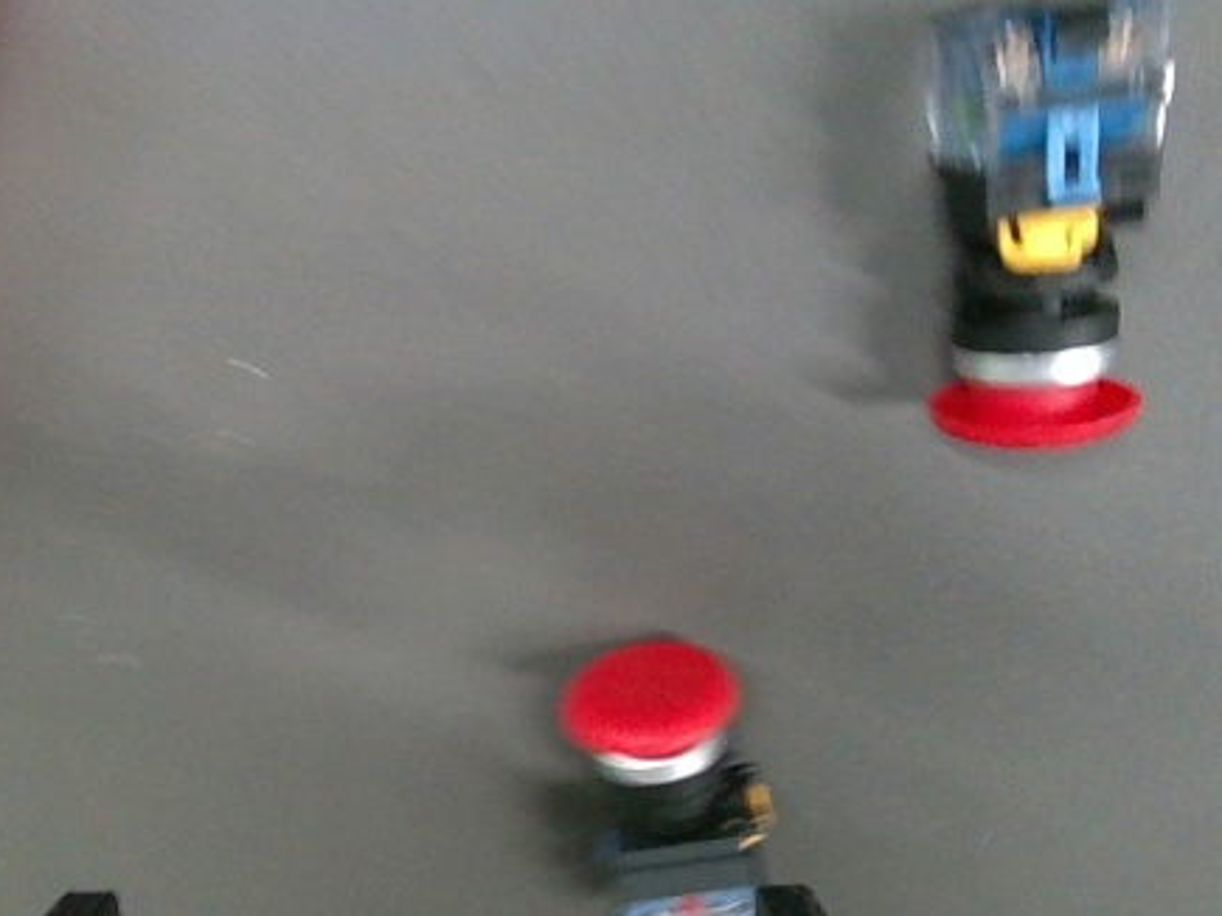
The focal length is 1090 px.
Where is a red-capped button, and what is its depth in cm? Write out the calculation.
Location: (655, 698)
Endpoints: (563, 699), (737, 699)
Size in the image = 737 - 563 = 174 px
Actual size ≈ 3.9 cm
Depth = focal length · actual size / size in the image = 1090 · 3.9 / 174 = 24.4 cm
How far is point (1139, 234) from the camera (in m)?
0.212
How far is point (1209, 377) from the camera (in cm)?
22.1
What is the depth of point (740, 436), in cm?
23.4
